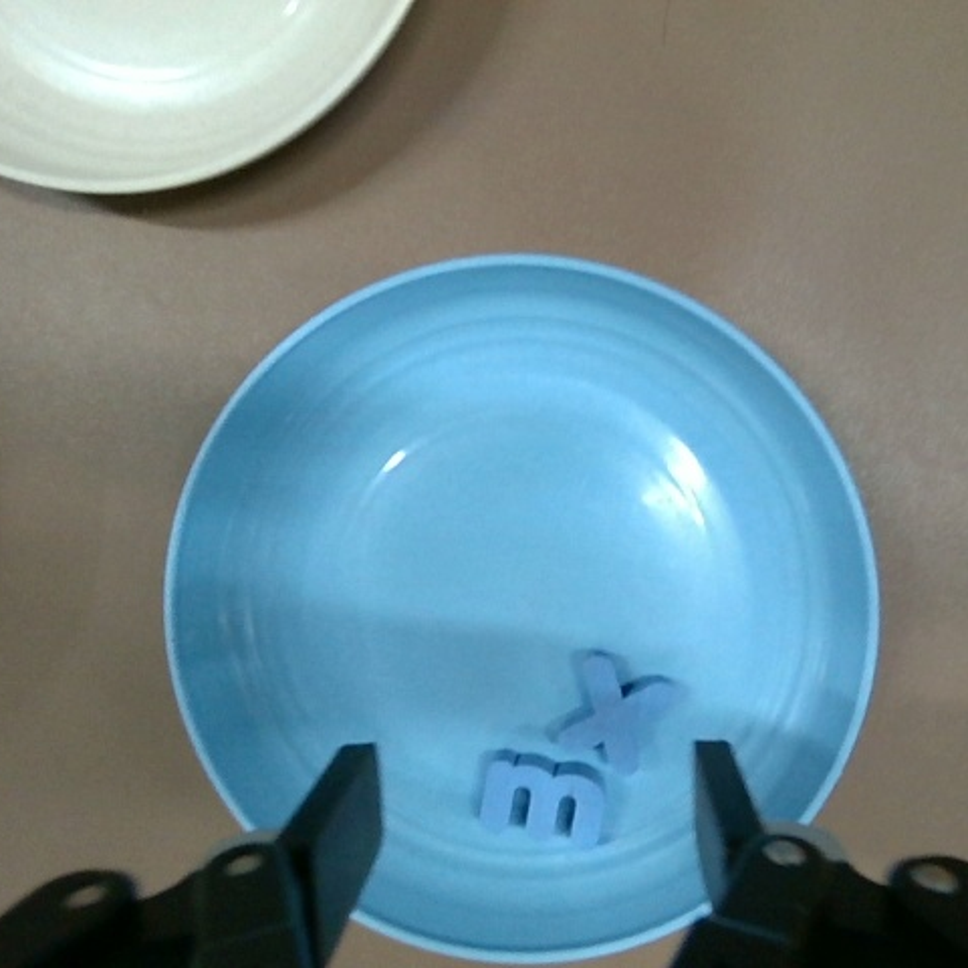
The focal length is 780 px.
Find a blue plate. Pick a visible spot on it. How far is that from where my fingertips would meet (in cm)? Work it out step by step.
Where the fingertips would meet: pixel (535, 771), depth ≈ 16.4 cm
Blue plate: pixel (509, 468), depth ≈ 23.5 cm
Forward = object depth - fingertip depth = 23.5 - 16.4 = 7.1 cm
Right of the fingertips ≈ -1.3 cm
Down from the fingertips ≈ -6.5 cm
Straight-line distance = √(forward² + right² + down²) = √(7.1² + (-1.3)² + (-6.5)²) = 9.7 cm
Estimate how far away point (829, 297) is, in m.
0.235
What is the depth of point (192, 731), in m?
0.218
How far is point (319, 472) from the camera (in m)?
0.233
